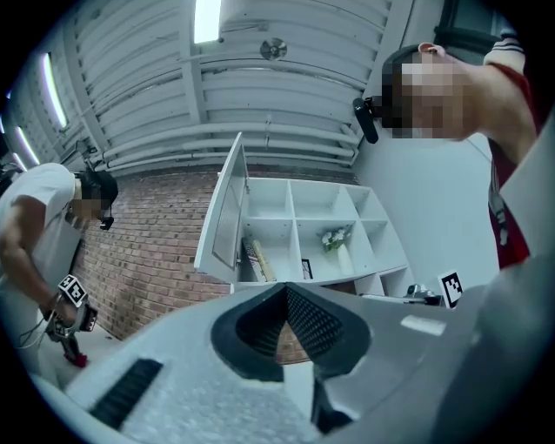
Looking at this photo, what's the depth of the spot at <372, 159>? No need to be exact.
~1199 mm
Give the depth of the spot at <194, 170> relative to the camera. No need to be exact.
~1280 mm
What's the range from the camera to the spot at <317, 238>? No need to be exact.
~877 mm
Depth ordering question: the spot at <302, 111> in front of the spot at <242, 155> relative to the camera? (Y/N)
N
How far from the camera would you say the spot at <248, 113> is? No need to be exact.
~1203 mm
Find the distance between the spot at <357, 281> and the camera. No need to be exact.
~684 mm
Measure how far the spot at <372, 159> and the spot at <357, 281> are from each other. No need to be exact.
~1323 mm
